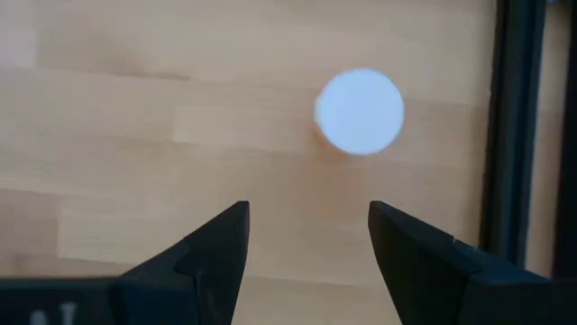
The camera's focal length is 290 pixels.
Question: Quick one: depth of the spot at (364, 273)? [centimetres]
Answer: approximately 21.6 centimetres

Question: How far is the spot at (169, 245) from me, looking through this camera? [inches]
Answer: approximately 8.6 inches

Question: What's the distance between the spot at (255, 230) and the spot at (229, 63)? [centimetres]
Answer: approximately 12.6 centimetres

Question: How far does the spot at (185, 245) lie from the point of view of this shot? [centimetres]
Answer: approximately 6.8 centimetres

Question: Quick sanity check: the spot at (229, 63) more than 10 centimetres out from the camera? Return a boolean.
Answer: true

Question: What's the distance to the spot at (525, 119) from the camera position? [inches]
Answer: approximately 7.7 inches

